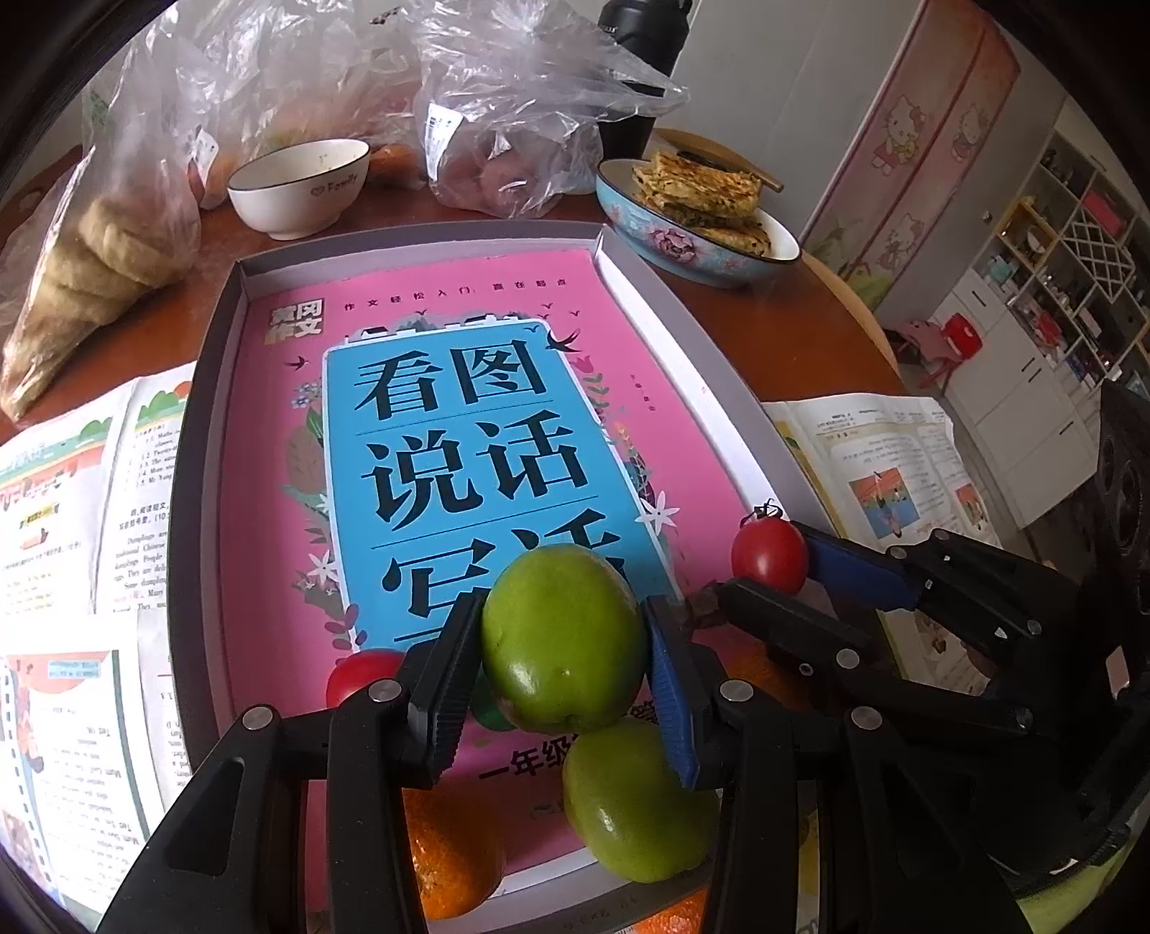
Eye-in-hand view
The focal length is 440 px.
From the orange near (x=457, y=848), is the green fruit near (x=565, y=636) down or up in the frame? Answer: Up.
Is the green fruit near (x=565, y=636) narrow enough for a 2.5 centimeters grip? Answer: No.
